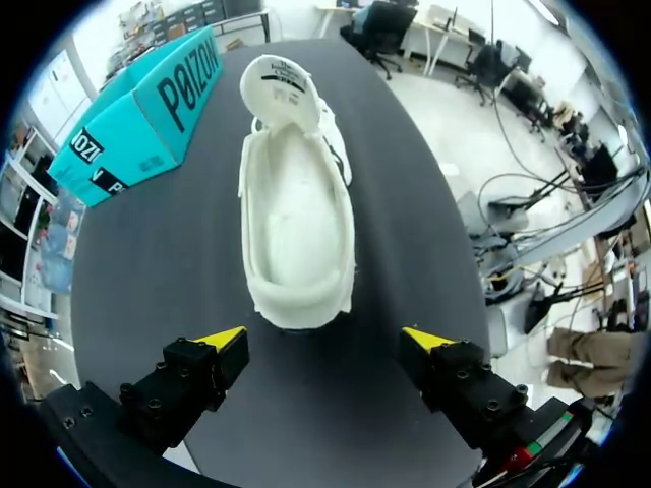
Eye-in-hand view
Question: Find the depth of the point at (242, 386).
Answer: About 17.4 centimeters.

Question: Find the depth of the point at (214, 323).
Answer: About 19.4 centimeters.

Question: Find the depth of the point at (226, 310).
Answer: About 20.0 centimeters.

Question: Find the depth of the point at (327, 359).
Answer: About 19.0 centimeters.

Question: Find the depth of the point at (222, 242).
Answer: About 22.3 centimeters.

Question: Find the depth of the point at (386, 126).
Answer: About 30.0 centimeters.

